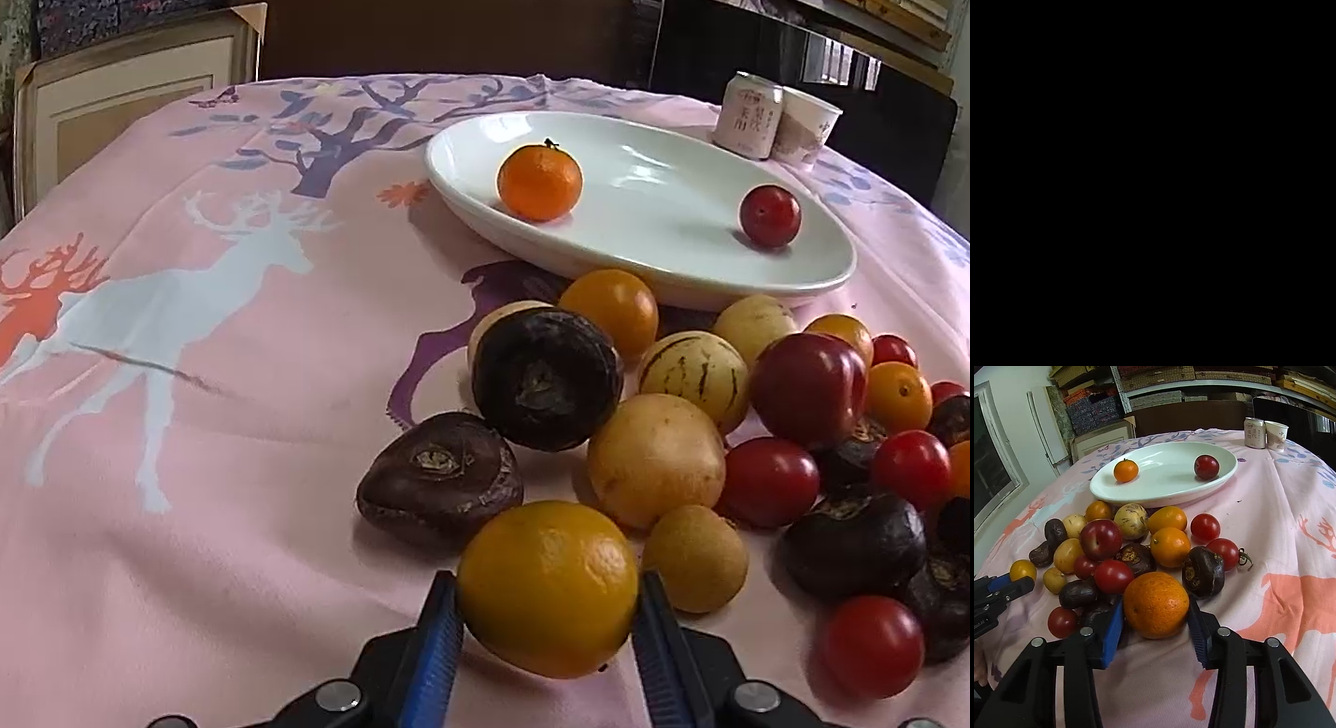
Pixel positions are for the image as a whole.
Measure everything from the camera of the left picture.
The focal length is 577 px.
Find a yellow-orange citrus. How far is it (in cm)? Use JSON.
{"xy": [546, 587], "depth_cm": 10.5}
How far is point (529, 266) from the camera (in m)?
0.267
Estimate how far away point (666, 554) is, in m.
0.140
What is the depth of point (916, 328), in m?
0.300
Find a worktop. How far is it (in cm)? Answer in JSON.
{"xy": [86, 579], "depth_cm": 11.4}
